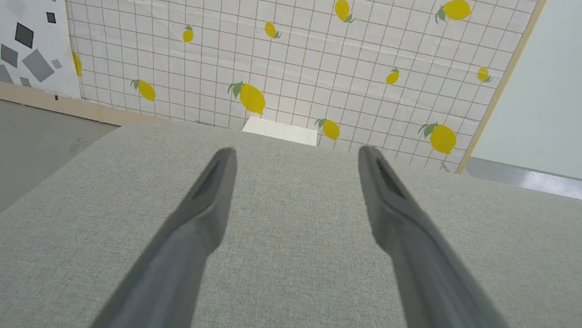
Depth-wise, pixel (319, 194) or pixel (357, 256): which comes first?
pixel (357, 256)
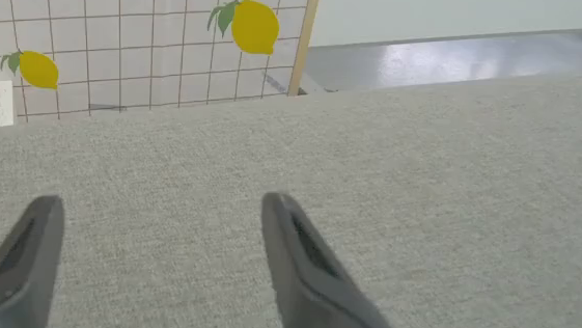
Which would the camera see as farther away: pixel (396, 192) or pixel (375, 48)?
pixel (375, 48)
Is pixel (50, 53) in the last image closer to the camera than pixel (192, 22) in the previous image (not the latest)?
yes
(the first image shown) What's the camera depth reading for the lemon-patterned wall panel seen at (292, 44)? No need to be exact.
about 33 inches
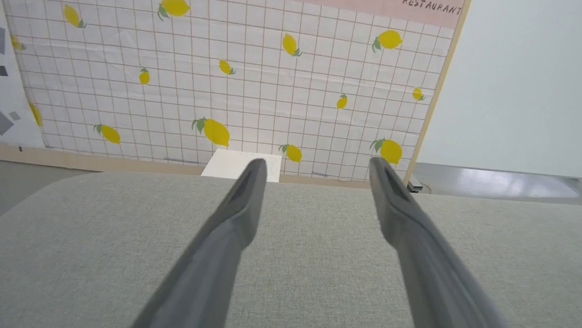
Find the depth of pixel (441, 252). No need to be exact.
about 3 inches
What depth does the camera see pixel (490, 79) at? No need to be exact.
about 37 inches
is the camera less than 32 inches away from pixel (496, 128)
no
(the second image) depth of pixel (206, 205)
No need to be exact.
about 8 inches
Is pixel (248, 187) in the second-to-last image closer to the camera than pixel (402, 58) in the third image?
yes
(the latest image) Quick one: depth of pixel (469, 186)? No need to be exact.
about 44 inches
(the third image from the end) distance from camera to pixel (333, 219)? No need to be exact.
about 13 inches
